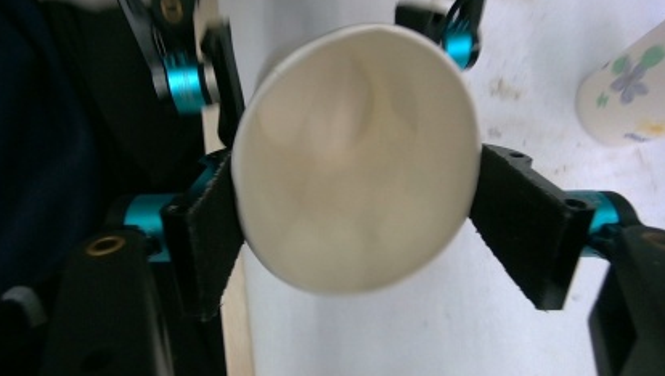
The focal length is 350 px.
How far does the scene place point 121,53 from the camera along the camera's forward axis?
31.0 centimetres

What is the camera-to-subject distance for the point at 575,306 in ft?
0.686

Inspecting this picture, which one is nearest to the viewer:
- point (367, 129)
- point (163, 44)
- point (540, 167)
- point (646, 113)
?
point (163, 44)

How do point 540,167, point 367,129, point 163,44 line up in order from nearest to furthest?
1. point 163,44
2. point 367,129
3. point 540,167

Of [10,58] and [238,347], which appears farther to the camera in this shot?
[10,58]

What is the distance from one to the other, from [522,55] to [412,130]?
0.179m

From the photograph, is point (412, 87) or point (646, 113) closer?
point (412, 87)

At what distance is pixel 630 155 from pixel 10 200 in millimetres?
416

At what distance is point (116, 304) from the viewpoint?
0.054 m

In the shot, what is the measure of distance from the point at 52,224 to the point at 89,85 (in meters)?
0.124

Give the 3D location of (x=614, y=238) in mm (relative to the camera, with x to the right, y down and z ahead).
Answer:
(56, 10, 69)

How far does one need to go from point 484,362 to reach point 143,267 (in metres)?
0.201

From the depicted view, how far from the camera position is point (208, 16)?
9.2 cm

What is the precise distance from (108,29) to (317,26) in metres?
0.216

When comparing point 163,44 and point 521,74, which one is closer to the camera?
point 163,44

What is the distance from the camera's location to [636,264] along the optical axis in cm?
5.9

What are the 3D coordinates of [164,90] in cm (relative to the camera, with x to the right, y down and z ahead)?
(-4.9, -2.8, 10.0)

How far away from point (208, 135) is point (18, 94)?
154 mm

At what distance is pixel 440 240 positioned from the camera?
10.4 cm

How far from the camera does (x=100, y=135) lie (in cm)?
30.0

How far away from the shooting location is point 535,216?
3.09 inches

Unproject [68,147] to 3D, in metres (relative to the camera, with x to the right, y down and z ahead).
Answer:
(-0.209, -0.032, 0.273)

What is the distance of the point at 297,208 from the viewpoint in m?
0.105
